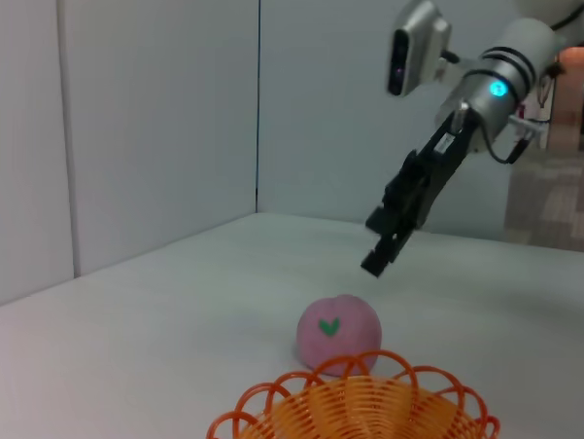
camera range to the spot at (188, 280) (cm): 62.4
Euclidean distance the spot at (365, 304) to the spot at (265, 136) (cm): 51.2
the spot at (485, 233) depth from viewpoint (cm): 83.2
distance camera to the spot at (365, 304) (cm): 44.5
range the spot at (485, 233) to the spot at (29, 317) (cm): 59.2
farther target (the spot at (265, 136), the spot at (29, 317)): spot at (265, 136)
the spot at (102, 421) distance from viewpoint (cm): 36.8
